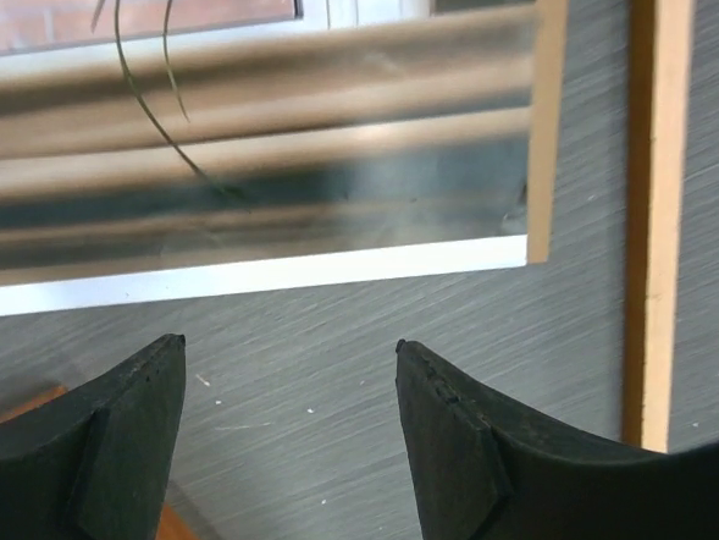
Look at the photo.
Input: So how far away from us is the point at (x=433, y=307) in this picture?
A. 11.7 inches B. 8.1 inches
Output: A.
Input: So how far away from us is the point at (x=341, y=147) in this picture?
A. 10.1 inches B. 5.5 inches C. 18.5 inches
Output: A.
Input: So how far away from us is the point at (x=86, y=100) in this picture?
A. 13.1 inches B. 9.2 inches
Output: B.
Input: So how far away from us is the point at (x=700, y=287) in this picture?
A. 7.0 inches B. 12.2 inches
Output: B.
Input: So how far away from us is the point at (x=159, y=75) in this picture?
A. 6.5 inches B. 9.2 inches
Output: B.
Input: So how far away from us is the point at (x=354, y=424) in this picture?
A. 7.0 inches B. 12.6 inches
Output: B.
